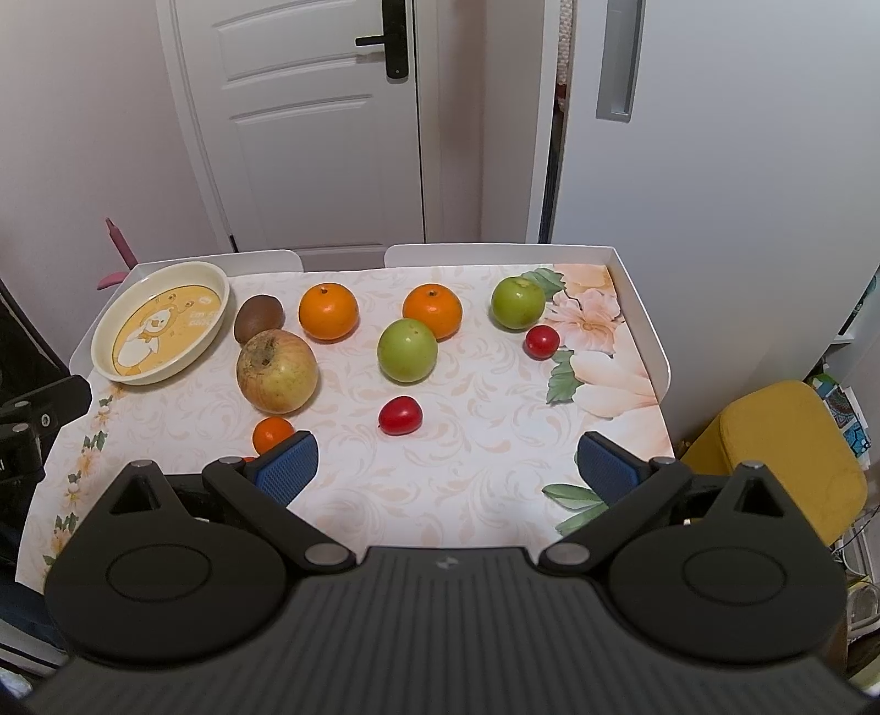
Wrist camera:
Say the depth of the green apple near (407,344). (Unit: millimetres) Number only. 351
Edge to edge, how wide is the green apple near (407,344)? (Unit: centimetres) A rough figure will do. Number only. 5
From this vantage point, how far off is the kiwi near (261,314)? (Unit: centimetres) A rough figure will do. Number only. 40
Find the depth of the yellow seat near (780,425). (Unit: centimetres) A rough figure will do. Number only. 67
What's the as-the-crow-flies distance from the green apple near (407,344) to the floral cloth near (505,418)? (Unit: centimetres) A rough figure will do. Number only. 11
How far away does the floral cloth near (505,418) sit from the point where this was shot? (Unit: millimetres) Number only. 349
